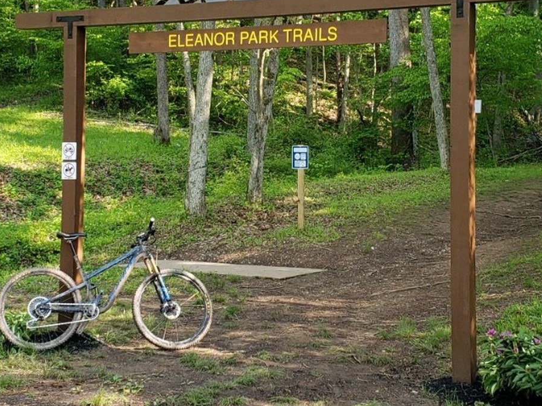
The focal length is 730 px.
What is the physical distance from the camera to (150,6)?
622 cm

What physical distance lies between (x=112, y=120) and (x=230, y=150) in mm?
5813

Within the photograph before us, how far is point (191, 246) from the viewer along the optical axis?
12032 mm

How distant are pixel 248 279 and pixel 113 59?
17.3 metres

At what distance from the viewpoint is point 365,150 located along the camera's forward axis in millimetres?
21239

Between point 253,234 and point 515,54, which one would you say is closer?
point 253,234

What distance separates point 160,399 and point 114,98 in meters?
21.6

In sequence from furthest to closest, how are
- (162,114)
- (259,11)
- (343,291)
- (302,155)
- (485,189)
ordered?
(162,114)
(485,189)
(302,155)
(343,291)
(259,11)

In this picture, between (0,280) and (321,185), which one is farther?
(321,185)

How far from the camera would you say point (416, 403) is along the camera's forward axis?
4.85 metres

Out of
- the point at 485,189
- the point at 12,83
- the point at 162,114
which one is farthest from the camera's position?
the point at 12,83

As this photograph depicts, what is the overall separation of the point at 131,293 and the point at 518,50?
1096 centimetres

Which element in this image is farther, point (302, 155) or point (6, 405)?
point (302, 155)

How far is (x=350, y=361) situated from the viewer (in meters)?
5.86

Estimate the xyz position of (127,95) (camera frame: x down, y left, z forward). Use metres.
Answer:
(-3.71, 4.95, 25.21)

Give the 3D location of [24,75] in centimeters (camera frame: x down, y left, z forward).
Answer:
(-512, 988, 2930)

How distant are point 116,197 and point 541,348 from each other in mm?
12961

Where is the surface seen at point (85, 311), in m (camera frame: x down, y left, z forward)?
(0.89, 1.52, 6.04)

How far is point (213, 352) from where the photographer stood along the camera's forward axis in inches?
239

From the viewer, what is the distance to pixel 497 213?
12.7m

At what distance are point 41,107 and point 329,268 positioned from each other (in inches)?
692

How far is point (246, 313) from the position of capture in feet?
25.1

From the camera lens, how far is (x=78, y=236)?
6.38 m
